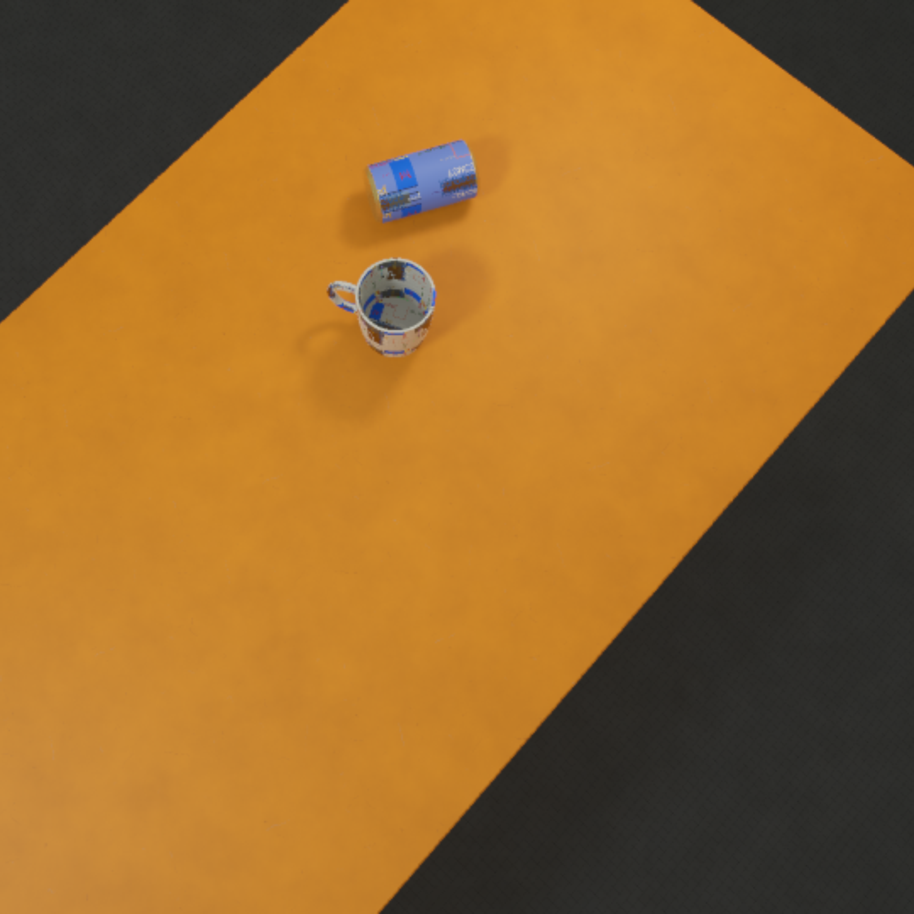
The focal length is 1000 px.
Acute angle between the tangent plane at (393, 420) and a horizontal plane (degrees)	0°
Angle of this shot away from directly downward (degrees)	14°
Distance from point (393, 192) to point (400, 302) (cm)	12.1cm
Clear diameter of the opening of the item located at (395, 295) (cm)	7.9cm
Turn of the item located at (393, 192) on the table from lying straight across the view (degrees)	18°
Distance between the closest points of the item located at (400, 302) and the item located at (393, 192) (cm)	7.7cm
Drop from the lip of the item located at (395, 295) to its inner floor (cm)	8.6cm
